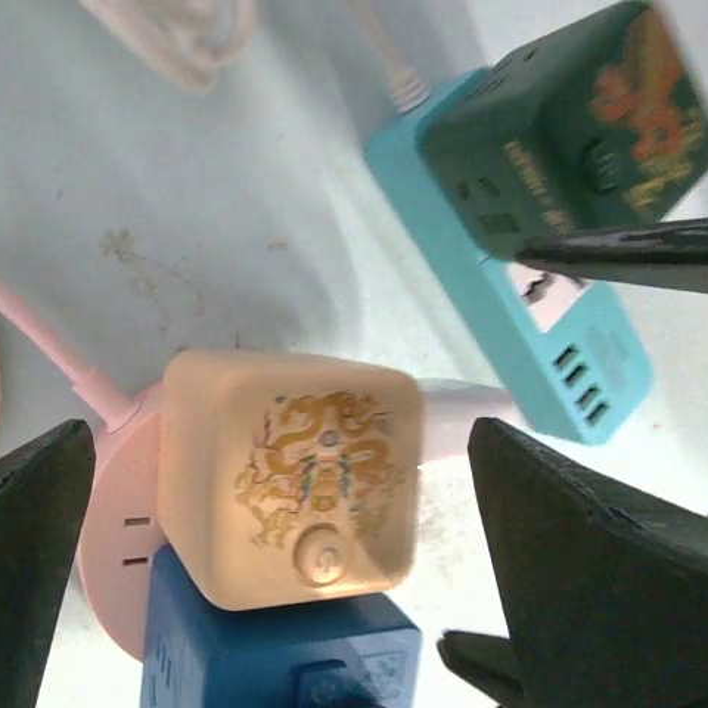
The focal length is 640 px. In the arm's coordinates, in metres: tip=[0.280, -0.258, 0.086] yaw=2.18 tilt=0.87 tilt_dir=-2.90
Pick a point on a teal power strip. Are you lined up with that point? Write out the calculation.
Teal power strip: at (546, 320)
Going straight down, the gripper lands at: (281, 430)
Gap right in the image ≈ 0.133 m
Gap up in the image ≈ 0.022 m
Image right, in the arm's axes = (cos(yaw), sin(yaw)) = (cos(2.18), sin(2.18)) = (-0.572, 0.820)
Image up, in the arm's axes = (-sin(yaw), cos(yaw)) = (-0.820, -0.572)
Move = gap right · image right + gap up · image up = 0.133 · (-0.572, 0.820) + 0.022 · (-0.820, -0.572) = (-0.094, 0.096) m
Goal = tip + move = (0.280, -0.258) + (-0.094, 0.096) = (0.186, -0.162) m
Length of the move = √((-0.094)² + 0.096²) = 0.134 m
Lined up (within 0.02 m)? 0.134 ≥ 0.02, so no
